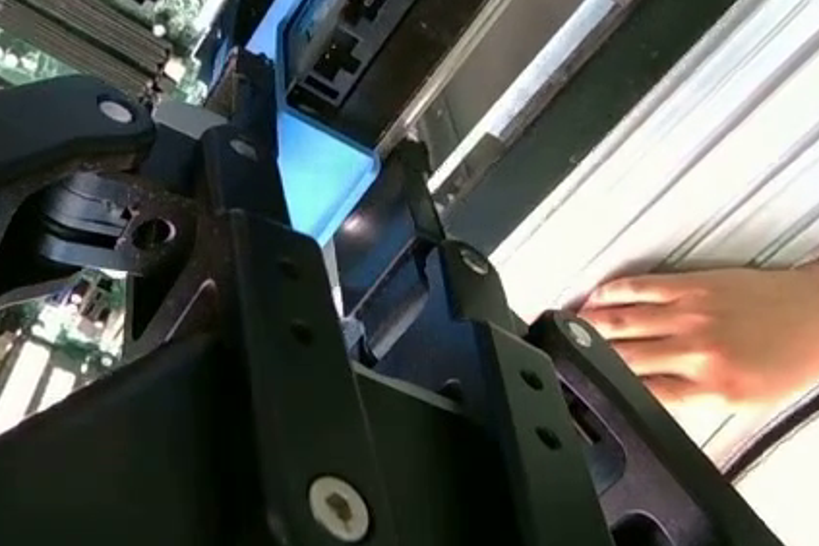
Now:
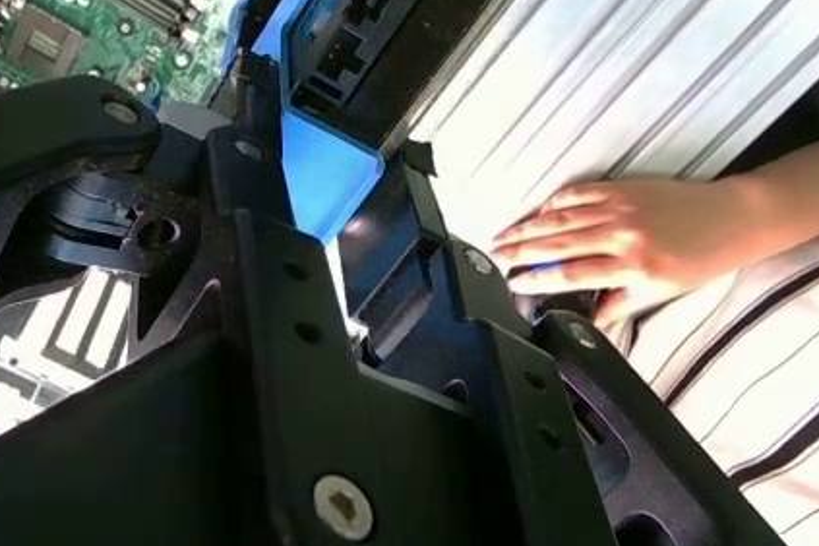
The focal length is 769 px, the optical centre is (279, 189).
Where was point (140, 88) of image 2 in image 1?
hidden
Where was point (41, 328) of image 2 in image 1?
out of view
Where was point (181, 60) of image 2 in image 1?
hidden
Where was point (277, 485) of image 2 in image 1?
on the gripper
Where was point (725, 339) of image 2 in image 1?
[790, 425]
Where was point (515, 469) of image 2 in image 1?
on the gripper
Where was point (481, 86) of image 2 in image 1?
hidden
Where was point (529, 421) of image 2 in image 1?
on the gripper
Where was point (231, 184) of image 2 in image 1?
on the gripper
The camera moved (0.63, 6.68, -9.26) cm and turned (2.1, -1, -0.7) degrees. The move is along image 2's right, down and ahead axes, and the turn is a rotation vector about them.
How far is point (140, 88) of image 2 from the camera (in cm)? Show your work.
In image 1: hidden, so can't triangulate
Depth by eye ≈ 49.4 cm
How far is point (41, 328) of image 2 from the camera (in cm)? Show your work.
In image 1: out of view, so can't triangulate
Depth by eye ≈ 49.0 cm
